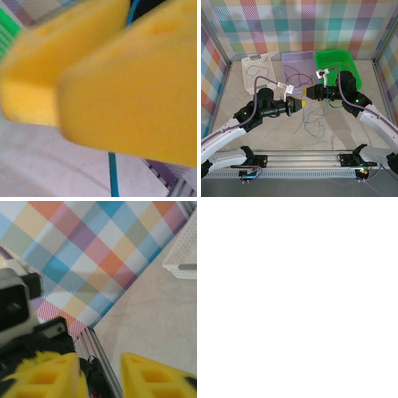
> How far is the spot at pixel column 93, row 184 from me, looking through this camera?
It's 21.7 inches away.
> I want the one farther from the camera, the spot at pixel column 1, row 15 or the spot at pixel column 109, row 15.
The spot at pixel column 1, row 15 is further.
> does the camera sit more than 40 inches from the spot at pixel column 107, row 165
no
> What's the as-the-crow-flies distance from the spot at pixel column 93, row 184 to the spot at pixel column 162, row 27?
~20.3 inches
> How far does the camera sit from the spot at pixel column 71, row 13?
It's about 4.4 inches away.
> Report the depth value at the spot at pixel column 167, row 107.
Roughly 2.3 inches from the viewpoint.
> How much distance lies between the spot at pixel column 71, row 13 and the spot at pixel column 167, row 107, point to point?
About 2.6 inches, straight-line.
